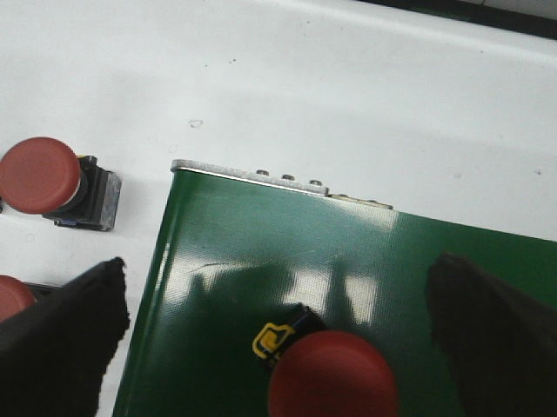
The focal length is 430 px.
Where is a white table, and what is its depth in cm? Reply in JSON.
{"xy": [348, 96], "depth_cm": 29.9}
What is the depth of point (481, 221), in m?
0.281
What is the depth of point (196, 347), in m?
0.194
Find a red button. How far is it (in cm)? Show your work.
Position in the image: (332, 379)
Opposite edges: (272, 373), (392, 373)
Size in the image = 392 − 272 = 120 px
Actual size ≈ 4.1 cm
Distance = focal length × actual size ÷ size in the image = 430 × 4.1 ÷ 120 = 14.7 cm
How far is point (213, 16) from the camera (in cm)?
31.0
